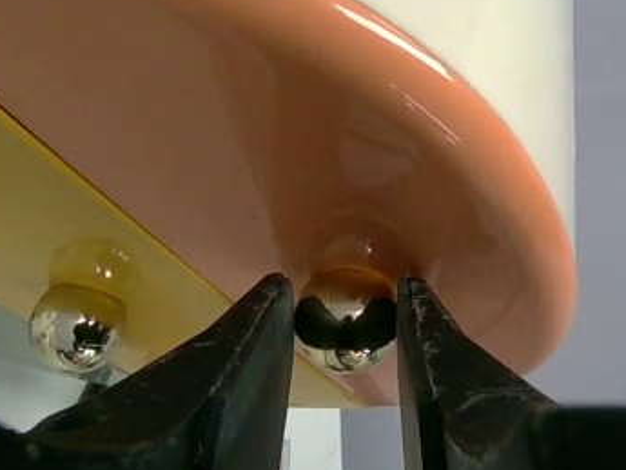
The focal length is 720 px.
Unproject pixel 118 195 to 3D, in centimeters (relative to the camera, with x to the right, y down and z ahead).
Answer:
(-3.7, -0.8, 14.0)

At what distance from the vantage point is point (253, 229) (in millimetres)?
143

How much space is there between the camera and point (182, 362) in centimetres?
9.8

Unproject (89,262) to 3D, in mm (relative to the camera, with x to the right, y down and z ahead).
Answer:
(-52, 6, 170)

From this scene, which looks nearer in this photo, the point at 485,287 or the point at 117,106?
the point at 117,106

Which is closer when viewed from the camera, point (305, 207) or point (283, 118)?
point (283, 118)

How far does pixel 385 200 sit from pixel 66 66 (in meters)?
0.055

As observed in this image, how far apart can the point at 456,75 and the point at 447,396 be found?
1.90 inches

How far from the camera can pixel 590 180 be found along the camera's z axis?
0.594m

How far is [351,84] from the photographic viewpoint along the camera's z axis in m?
0.100

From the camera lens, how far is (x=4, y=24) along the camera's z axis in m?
0.101

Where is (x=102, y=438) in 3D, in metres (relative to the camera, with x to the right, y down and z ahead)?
(-0.020, 0.019, 0.070)

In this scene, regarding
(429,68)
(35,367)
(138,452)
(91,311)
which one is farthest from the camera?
(35,367)

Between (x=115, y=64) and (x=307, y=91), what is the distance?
0.028m

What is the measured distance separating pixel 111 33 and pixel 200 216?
5.0 cm

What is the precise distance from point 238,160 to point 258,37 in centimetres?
3.1

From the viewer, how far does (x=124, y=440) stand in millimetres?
70

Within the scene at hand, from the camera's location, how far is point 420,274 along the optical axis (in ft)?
0.485

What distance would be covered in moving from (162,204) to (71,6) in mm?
51

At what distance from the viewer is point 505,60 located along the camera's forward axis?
0.118 m

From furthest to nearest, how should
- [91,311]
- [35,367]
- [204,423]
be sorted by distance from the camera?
1. [35,367]
2. [91,311]
3. [204,423]

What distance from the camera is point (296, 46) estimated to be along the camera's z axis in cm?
9.5

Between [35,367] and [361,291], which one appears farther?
[35,367]
